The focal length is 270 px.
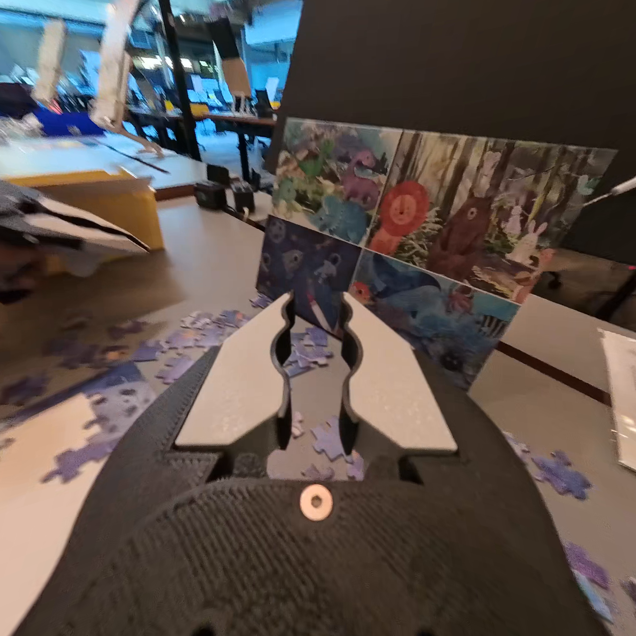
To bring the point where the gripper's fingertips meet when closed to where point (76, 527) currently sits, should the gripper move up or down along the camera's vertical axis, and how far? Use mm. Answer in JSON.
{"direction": "down", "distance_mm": 53}

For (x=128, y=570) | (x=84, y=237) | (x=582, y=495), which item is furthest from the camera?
(x=84, y=237)

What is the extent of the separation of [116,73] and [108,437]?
4.088 ft

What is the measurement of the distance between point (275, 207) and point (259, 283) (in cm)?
10.7

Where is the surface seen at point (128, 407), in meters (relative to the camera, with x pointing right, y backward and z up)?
(-0.173, -0.244, -0.082)

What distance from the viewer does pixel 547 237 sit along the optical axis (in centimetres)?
19.7

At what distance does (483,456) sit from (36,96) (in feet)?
9.152

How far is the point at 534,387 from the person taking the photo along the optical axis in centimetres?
28.2

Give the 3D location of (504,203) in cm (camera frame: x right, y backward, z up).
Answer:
(14.6, -20.9, 8.9)

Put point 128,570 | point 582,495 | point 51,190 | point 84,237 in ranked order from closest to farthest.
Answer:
point 128,570 → point 582,495 → point 84,237 → point 51,190

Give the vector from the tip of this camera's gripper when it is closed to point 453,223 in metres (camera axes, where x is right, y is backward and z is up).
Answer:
(0.119, -0.080, 0.068)

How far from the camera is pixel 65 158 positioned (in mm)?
939

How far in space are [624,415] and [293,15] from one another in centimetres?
724.2

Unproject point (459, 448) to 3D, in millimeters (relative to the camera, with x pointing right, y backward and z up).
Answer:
(33, -63, -31)

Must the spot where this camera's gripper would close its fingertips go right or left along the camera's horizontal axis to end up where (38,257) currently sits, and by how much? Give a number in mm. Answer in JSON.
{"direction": "left", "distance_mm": 298}

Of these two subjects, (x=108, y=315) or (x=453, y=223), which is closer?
(x=453, y=223)

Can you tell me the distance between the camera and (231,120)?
2.249 m

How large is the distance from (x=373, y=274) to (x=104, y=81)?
1.348 meters

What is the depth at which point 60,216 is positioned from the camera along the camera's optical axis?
0.918 ft

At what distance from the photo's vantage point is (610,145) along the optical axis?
192 millimetres

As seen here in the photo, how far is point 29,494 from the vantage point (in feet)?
0.620

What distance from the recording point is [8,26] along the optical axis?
160.21 inches

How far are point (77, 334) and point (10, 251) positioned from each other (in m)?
0.102

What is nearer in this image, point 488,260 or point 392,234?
point 488,260

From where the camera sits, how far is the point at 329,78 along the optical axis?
0.314 meters

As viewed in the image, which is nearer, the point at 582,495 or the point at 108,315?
the point at 582,495

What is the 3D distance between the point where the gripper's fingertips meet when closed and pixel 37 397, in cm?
29.2
